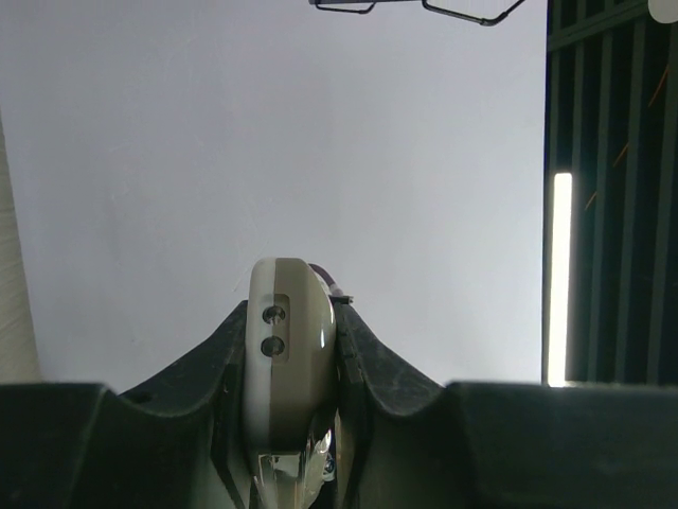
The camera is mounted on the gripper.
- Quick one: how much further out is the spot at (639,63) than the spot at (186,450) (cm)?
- Approximately 204.9 cm.
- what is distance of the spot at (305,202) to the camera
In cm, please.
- Approximately 78.5 cm.
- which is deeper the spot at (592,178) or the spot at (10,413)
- The spot at (592,178).
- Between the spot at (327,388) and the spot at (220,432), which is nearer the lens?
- The spot at (220,432).
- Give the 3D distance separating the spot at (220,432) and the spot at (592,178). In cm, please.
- Approximately 263.6 cm.
